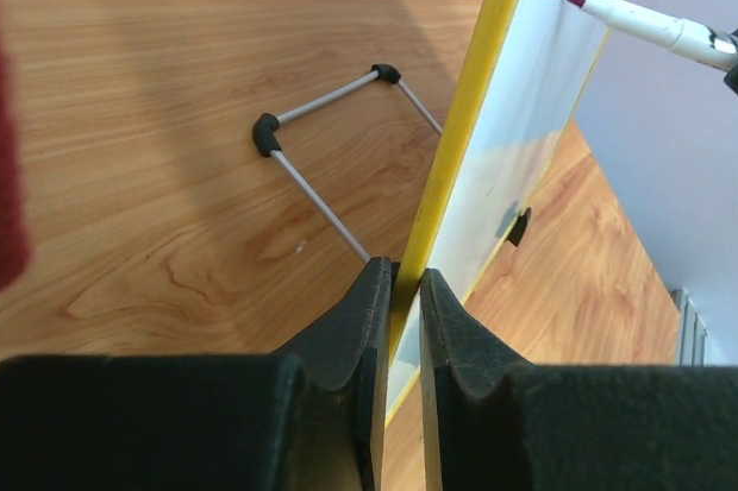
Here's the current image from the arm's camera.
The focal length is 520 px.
- How far are the gripper fingertips from the marker at column 677, row 33? Answer in cm. Number only.
= 10.5
